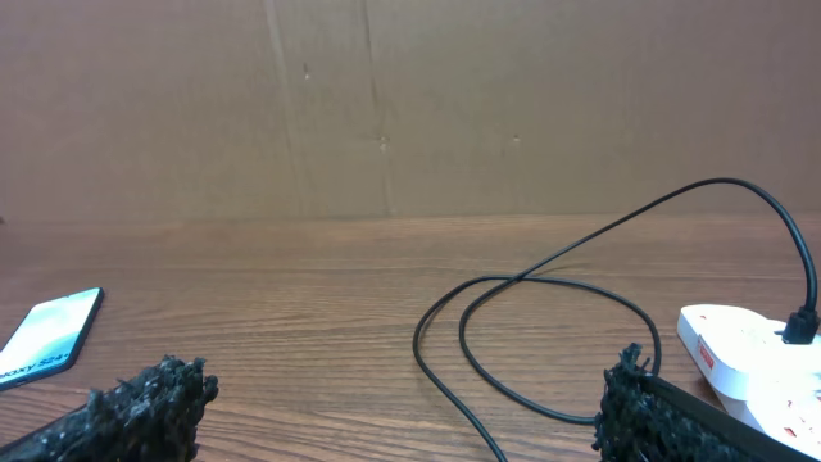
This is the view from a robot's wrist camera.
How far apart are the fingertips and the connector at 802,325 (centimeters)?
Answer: About 29.5 cm.
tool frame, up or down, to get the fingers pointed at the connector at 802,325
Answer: Down.
